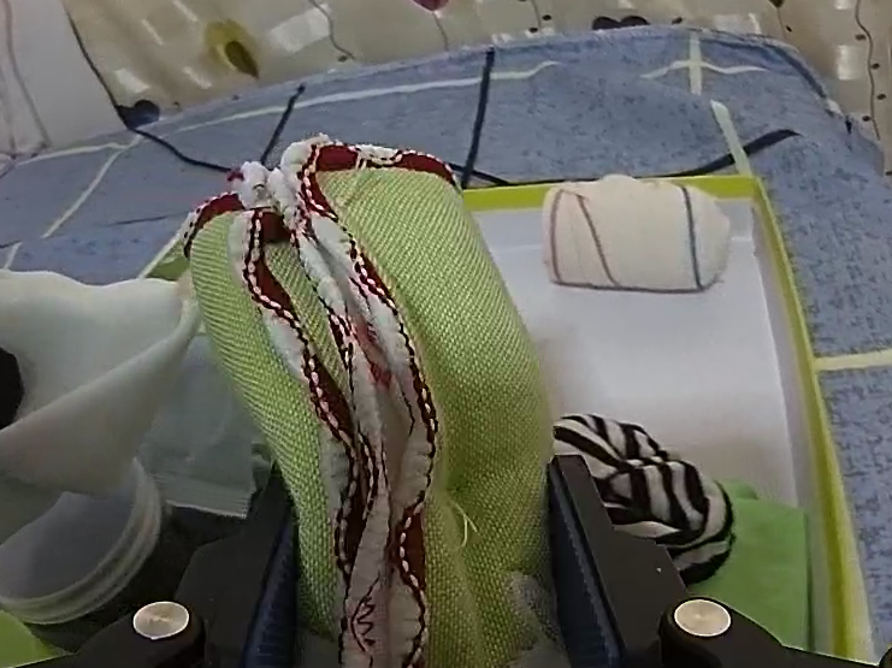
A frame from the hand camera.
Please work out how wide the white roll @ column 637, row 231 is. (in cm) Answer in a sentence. The true width of the white roll @ column 637, row 231 is 4.8 centimeters.
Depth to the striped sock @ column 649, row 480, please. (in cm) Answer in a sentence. The estimated depth of the striped sock @ column 649, row 480 from the camera is 19.8 centimeters.
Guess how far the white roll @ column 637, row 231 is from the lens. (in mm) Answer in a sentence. The white roll @ column 637, row 231 sits 296 millimeters from the camera.
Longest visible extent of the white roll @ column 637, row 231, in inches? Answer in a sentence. Measured end to end, the white roll @ column 637, row 231 is approximately 3.2 inches.
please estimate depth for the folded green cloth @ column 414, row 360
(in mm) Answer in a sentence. The folded green cloth @ column 414, row 360 sits 101 millimeters from the camera.
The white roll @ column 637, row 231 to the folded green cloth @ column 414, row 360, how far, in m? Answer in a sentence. The segment joining the white roll @ column 637, row 231 and the folded green cloth @ column 414, row 360 has a length of 0.217 meters.
